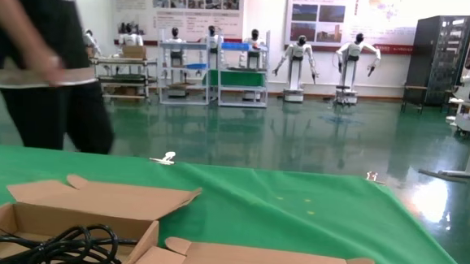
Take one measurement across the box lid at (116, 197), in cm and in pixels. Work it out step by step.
Physical span ≈ 30.7 cm
Edges: (9, 186), (183, 205)
Span in pixels = √((183 - 9)² + (205 - 186)²) = 175 px
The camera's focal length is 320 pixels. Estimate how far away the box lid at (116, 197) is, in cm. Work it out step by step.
Distance from the camera = focal length · physical span / span in pixels = 320 · 30.7 / 175 = 56.1 cm
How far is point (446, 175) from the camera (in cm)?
310.7
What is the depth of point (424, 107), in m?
5.642
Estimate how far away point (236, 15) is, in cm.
583.7
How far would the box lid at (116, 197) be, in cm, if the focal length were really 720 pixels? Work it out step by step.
Distance from the camera = focal length · physical span / span in pixels = 720 · 30.7 / 175 = 126.3 cm
